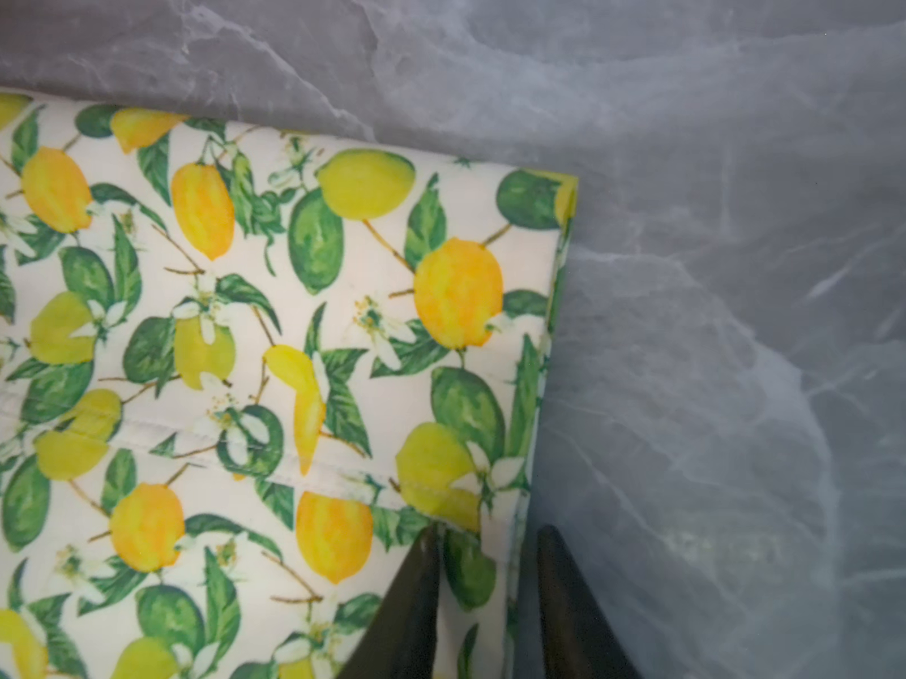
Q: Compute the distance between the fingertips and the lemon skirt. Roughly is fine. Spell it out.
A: eighty-two millimetres
